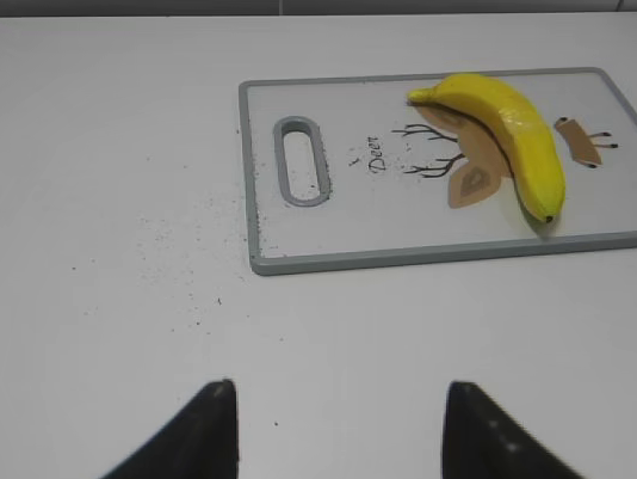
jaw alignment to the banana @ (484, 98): right by 12.6 centimetres, up by 3.4 centimetres
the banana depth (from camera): 49.4 centimetres
